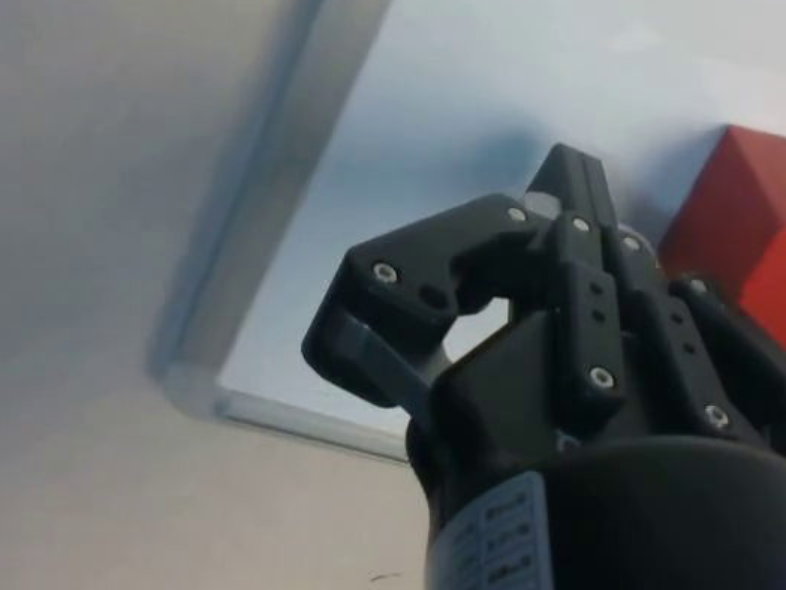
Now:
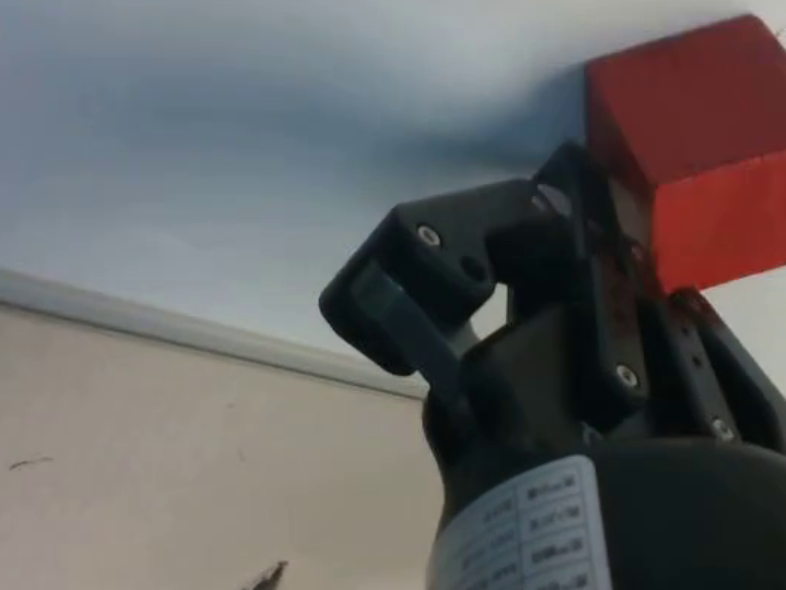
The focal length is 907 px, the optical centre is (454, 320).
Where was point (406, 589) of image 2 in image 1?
out of view
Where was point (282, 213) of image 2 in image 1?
hidden
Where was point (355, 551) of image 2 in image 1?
out of view
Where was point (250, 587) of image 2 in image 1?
out of view
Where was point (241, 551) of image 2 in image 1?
out of view
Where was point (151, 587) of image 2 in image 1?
out of view
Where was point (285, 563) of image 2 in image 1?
out of view
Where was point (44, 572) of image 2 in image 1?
out of view
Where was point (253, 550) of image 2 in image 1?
out of view
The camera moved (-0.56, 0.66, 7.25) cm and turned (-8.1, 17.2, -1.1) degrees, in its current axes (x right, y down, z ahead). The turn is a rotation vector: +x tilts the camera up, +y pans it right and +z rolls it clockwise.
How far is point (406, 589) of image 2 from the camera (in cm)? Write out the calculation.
Same point in image 1: out of view, so can't triangulate
Depth ≈ 52.0 cm
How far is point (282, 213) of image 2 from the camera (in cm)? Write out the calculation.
Same point in image 1: hidden, so can't triangulate
Depth ≈ 26.4 cm
